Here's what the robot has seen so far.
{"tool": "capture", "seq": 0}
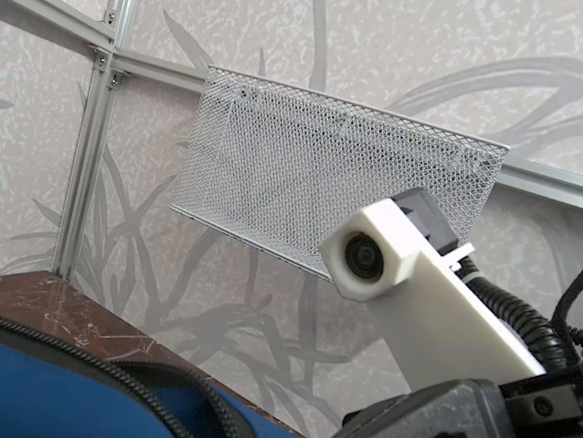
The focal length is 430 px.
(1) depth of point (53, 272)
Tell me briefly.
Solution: 74.8 centimetres, roughly.
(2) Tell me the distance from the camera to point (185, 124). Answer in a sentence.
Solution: It's about 70.1 centimetres away.
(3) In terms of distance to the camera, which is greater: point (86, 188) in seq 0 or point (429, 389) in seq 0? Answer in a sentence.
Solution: Point (86, 188) in seq 0, it's more distant.
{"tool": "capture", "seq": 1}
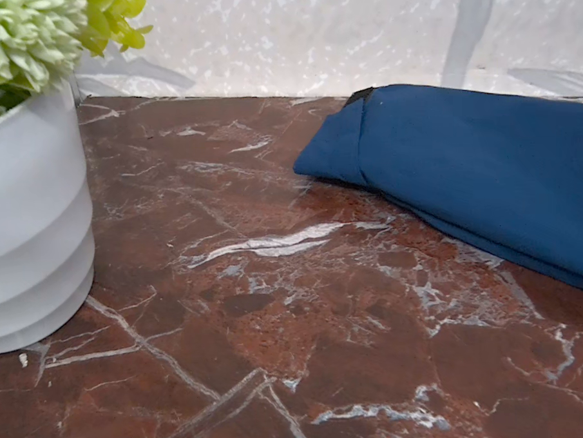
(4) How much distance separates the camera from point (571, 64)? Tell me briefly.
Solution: Depth: 43.5 centimetres.
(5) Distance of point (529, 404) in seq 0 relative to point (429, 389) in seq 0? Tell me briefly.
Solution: Approximately 3.3 centimetres.
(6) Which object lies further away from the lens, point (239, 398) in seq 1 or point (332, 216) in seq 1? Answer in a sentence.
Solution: The farther one is point (332, 216) in seq 1.
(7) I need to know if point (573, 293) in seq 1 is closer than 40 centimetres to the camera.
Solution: Yes
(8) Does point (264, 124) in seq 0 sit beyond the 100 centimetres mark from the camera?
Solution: No
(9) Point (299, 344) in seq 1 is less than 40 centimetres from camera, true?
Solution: Yes
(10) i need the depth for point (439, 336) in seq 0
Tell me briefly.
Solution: Depth: 18.7 centimetres.
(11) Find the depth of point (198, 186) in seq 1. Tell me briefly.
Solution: 31.3 centimetres from the camera.
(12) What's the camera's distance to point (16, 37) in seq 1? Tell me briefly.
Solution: Approximately 12.2 centimetres.
